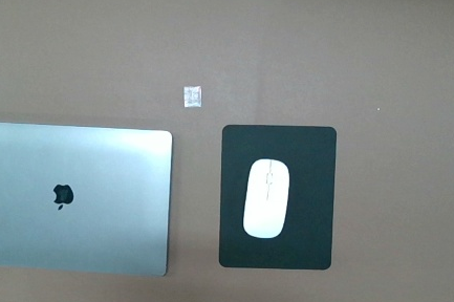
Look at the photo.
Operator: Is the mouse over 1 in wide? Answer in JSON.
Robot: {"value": true}
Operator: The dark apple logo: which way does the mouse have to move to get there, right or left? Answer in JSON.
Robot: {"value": "left"}
